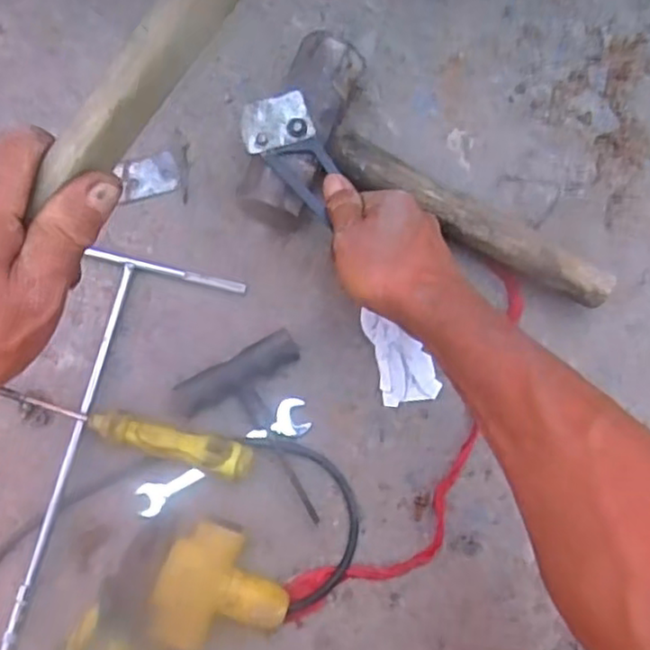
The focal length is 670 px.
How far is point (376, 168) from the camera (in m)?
0.485
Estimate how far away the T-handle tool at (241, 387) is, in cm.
49.5
